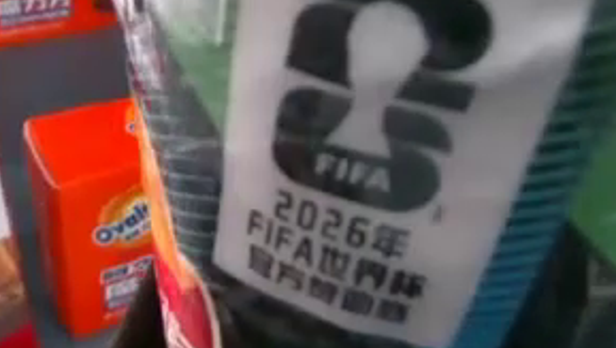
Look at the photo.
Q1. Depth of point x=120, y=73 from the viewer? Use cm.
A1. Depth: 48 cm.

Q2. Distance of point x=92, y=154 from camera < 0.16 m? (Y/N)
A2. N

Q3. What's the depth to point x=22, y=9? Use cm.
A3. It's about 45 cm away.

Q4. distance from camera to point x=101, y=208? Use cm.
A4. Somewhere near 27 cm.

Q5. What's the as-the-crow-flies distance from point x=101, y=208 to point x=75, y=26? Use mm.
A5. I'd say 254 mm.

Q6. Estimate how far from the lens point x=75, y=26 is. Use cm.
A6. Looks like 49 cm.

